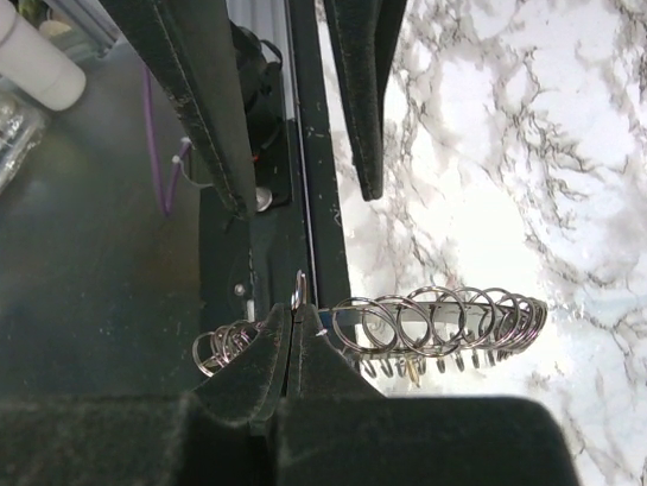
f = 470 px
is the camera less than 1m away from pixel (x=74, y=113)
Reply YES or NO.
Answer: YES
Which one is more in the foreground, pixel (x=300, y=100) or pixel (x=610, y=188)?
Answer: pixel (x=610, y=188)
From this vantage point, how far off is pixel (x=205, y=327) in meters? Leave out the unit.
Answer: 0.476
